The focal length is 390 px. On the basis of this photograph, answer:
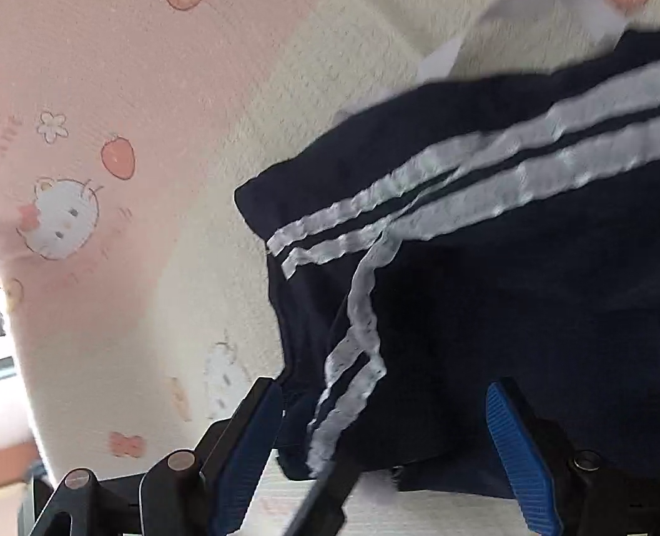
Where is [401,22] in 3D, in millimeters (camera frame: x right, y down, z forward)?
(31, -121, 159)

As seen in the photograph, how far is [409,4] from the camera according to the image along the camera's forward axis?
155 millimetres

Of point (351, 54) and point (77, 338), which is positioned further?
point (77, 338)

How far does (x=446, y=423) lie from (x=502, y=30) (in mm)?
168

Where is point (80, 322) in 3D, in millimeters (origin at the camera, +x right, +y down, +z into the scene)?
(-389, 79, 501)

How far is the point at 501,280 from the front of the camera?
0.131 metres

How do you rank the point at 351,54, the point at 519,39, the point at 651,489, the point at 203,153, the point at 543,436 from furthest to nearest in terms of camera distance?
1. the point at 203,153
2. the point at 351,54
3. the point at 519,39
4. the point at 543,436
5. the point at 651,489

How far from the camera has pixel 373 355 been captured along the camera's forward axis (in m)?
0.145

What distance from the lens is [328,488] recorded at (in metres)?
0.128

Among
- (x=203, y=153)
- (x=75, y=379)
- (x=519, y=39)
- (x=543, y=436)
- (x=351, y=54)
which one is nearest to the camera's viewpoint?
(x=543, y=436)

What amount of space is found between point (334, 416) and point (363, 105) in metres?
0.145

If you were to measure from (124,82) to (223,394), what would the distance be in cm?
32.5

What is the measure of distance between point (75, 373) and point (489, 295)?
1.794ft

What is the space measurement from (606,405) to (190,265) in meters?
0.337

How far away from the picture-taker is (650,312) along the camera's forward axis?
9.3 centimetres

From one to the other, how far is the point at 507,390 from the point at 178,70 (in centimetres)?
35.2

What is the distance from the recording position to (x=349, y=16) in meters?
0.182

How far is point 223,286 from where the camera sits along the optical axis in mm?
301

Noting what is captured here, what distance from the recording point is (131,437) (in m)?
0.427

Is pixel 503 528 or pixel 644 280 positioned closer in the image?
pixel 644 280

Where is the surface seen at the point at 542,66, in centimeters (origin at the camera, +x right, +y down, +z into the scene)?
(7.9, -8.0, 11.8)

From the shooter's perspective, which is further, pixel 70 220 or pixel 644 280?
pixel 70 220

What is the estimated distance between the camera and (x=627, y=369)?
9.7 centimetres
